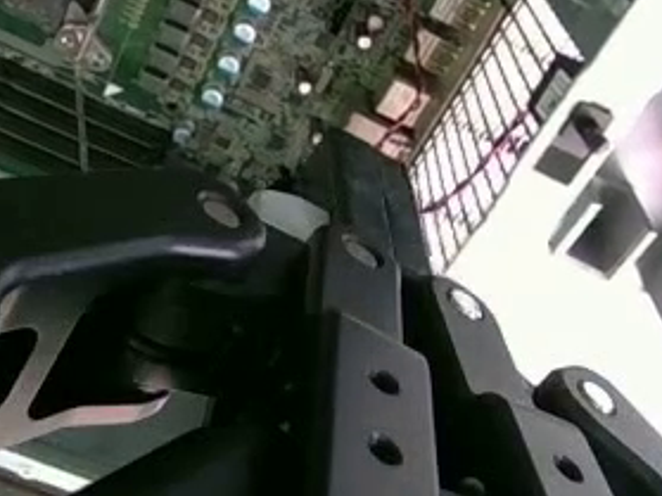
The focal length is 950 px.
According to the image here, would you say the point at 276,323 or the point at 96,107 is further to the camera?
the point at 96,107

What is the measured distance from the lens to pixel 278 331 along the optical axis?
10.9 centimetres

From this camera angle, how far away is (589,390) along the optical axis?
0.120m

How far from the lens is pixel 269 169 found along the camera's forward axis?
379 millimetres

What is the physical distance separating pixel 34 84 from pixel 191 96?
0.061 meters

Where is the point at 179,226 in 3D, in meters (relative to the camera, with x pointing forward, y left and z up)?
(0.106, 0.017, 0.002)

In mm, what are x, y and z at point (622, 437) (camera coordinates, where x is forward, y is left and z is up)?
(110, -34, -22)

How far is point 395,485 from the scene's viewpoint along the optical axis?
0.261 feet

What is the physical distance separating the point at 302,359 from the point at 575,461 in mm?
29

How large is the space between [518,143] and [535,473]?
143mm

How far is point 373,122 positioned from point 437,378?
0.759 ft

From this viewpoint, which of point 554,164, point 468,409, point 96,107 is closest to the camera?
point 468,409

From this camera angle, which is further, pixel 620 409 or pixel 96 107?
pixel 96 107

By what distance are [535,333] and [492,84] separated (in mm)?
193

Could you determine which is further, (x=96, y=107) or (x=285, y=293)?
(x=96, y=107)

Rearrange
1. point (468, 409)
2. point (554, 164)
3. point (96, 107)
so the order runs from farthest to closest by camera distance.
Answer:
point (96, 107)
point (554, 164)
point (468, 409)

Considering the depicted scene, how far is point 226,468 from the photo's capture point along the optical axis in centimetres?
8.1

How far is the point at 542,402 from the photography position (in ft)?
0.385

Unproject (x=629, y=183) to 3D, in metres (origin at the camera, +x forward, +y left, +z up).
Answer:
(0.401, -0.125, 0.027)

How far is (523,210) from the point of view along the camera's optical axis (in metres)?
0.217

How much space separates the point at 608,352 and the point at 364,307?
37.1 centimetres

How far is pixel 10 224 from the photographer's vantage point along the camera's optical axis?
0.304 feet

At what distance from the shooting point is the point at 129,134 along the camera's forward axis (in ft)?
1.206
